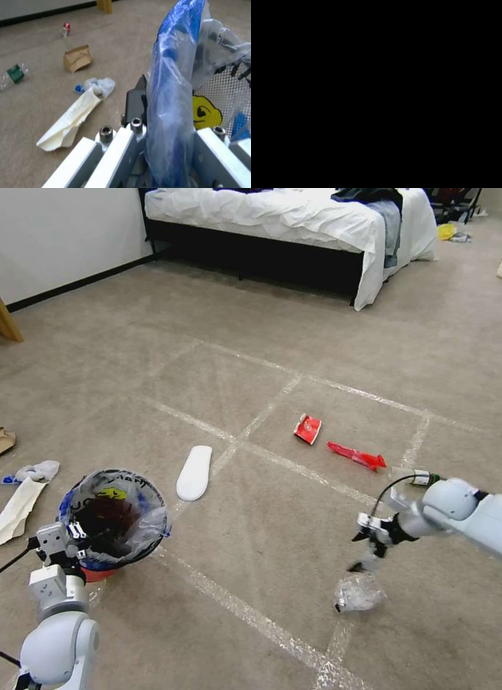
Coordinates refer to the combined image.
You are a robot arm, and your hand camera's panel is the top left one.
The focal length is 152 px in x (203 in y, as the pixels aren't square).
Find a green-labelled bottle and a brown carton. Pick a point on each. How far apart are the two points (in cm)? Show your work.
Green-labelled bottle: pixel (10, 77), depth ≈ 77.5 cm
Brown carton: pixel (77, 58), depth ≈ 84.5 cm
Difference in the image plane ≈ 33.7 cm
Depth difference = 84.5 - 77.5 = 7.0 cm
Distance = √(difference in the image plane² + depth difference²) = √(33.7² + 7.0²) = 34.4 cm
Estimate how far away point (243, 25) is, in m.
1.20
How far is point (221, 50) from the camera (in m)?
0.16
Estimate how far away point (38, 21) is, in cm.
161.9
